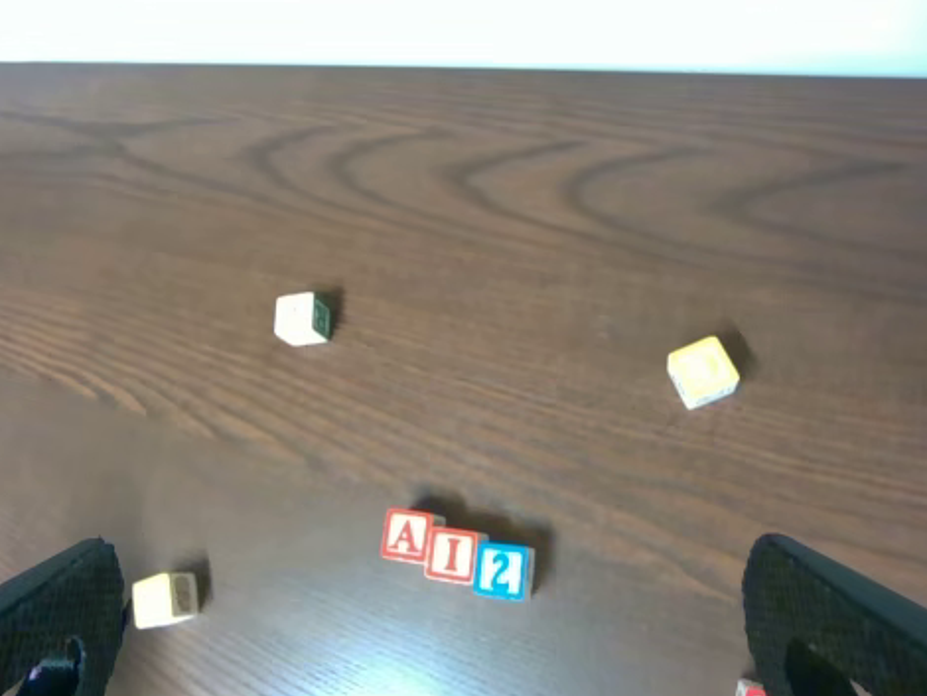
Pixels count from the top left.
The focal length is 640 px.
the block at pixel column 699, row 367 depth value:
371 mm.
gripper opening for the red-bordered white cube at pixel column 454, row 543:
30 mm.
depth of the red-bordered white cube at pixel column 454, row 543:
385 mm.
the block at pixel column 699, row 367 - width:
33 mm.
